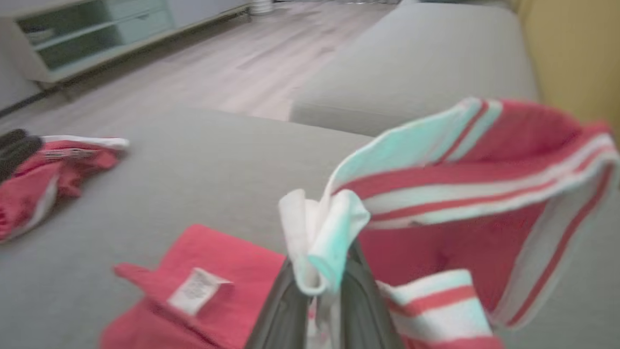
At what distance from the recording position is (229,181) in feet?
1.21

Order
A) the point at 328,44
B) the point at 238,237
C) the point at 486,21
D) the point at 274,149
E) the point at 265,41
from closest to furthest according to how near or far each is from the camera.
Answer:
the point at 238,237 → the point at 274,149 → the point at 486,21 → the point at 328,44 → the point at 265,41

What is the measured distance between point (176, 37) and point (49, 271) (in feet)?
9.54

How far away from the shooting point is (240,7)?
9.416 ft

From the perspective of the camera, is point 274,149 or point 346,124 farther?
point 346,124

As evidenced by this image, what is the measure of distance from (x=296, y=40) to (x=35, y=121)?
1842mm

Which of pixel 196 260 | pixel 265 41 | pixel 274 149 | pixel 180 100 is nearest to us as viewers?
pixel 196 260

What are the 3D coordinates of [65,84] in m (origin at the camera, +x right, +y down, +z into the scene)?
(-1.735, -0.640, 1.954)

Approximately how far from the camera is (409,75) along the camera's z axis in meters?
0.63

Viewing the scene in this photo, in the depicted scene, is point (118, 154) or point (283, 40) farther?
point (283, 40)

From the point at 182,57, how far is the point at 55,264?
228.8 cm

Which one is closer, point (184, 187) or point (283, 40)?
point (184, 187)

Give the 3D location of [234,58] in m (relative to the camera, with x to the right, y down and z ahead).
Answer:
(-0.562, -0.859, 2.094)

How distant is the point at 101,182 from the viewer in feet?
1.35

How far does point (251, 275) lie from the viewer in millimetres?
244

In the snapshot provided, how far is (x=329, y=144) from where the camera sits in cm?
42.7

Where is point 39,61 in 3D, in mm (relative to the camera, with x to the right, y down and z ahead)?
(-1576, -659, 1596)

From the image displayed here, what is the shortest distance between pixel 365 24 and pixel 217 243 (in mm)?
2755

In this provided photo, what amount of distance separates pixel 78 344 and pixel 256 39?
102.14 inches

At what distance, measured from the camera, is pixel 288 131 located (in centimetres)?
47.3

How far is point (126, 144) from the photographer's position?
1.515ft

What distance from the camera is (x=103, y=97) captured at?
1757 mm

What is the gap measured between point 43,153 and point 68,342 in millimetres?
259
